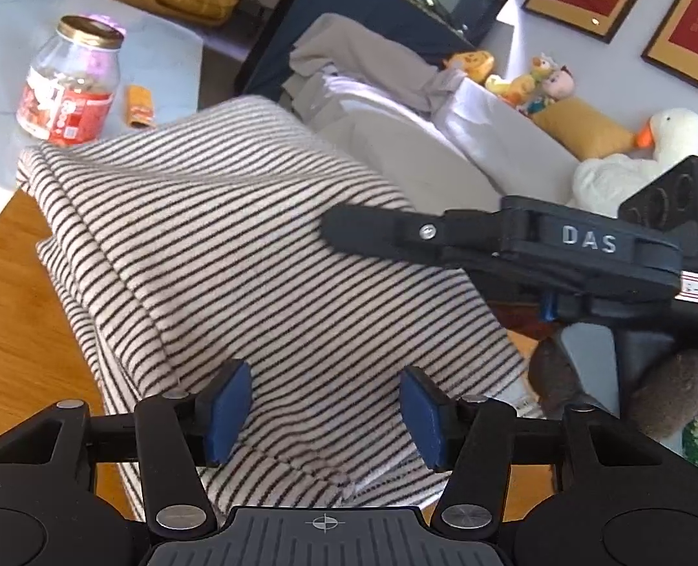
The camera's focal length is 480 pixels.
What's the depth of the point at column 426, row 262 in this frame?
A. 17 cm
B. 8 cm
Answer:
A
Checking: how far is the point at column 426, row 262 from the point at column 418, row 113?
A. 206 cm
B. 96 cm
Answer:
A
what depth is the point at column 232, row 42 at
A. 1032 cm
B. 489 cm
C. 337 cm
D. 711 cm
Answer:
C
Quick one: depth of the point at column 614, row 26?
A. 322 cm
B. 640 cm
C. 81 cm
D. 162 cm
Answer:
D
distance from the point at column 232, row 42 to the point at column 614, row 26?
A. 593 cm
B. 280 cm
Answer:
B
